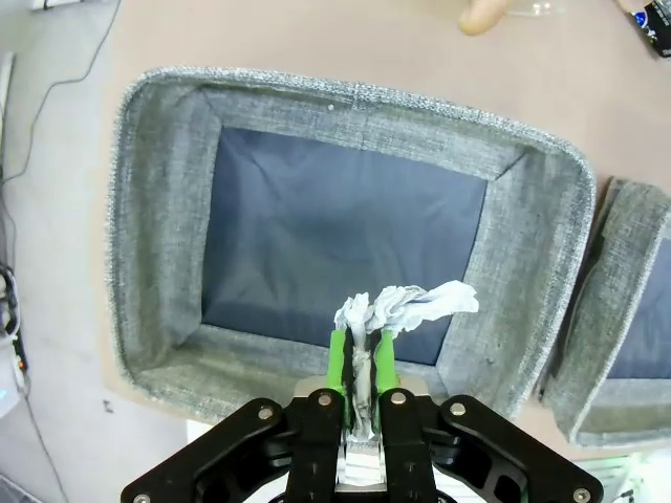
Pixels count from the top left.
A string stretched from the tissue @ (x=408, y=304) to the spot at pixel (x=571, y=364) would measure 21.7 cm.
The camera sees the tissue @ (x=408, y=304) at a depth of 14.7 cm.
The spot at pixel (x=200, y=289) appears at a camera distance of 29.9 cm.
